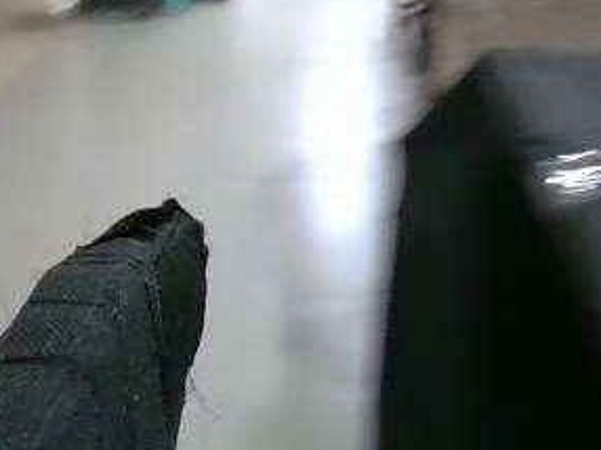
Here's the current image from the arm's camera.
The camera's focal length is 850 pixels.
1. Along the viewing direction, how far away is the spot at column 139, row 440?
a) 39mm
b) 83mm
b
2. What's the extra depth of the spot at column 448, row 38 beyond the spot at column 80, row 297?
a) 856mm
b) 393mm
a
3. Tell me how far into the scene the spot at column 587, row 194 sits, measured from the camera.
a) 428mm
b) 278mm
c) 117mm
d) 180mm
a
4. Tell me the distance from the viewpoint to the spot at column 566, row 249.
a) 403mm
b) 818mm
a
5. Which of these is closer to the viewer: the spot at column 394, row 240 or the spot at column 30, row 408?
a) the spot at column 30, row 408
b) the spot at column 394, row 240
a
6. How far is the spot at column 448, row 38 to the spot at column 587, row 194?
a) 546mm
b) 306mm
a
